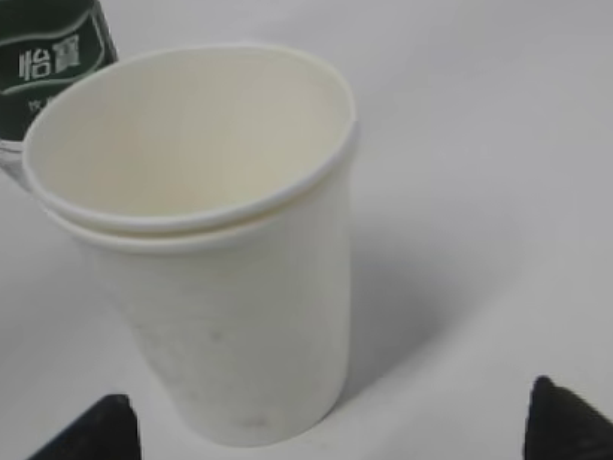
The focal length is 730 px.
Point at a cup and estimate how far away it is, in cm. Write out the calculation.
Position in the image: (324, 405)
Endpoints: (190, 48), (190, 426)
Apparent span = 426 - 48 = 378 px
Actual span: about 9.9 cm
Depth = focal length * actual span / apparent span = 730 * 9.9 / 378 = 19.1 cm
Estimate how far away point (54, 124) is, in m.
0.16
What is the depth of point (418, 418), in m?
0.20
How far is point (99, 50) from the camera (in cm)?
26.1
